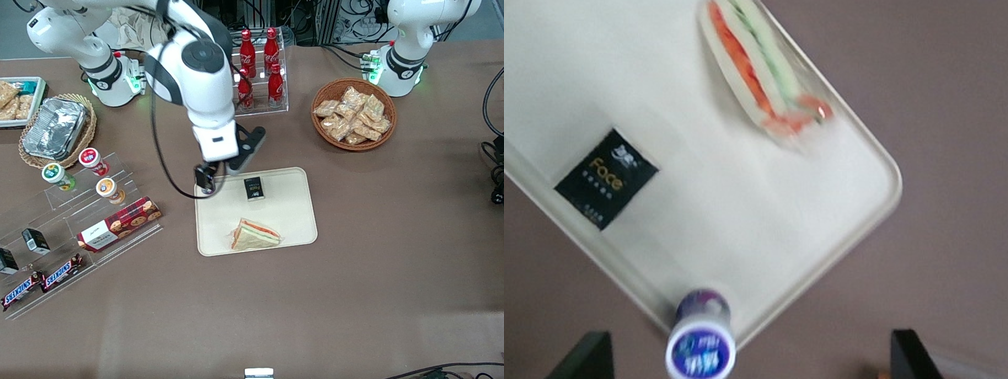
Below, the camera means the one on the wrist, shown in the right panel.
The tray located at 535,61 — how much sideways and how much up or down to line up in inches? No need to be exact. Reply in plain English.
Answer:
You point straight at the tray located at 535,61 after moving 8 in to the left and 5 in up.
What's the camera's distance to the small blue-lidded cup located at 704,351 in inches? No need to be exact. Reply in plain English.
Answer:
The small blue-lidded cup located at 704,351 has a depth from the camera of 15 in.
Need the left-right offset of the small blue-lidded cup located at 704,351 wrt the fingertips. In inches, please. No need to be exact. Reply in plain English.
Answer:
The TCP must translate sideways to align with the small blue-lidded cup located at 704,351, by 2 in to the left.
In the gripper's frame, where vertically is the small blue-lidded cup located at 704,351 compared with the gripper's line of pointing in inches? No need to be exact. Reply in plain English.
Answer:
In the wrist view, the vertical jog that puts the tool tip in line with the small blue-lidded cup located at 704,351 is 5 in down.
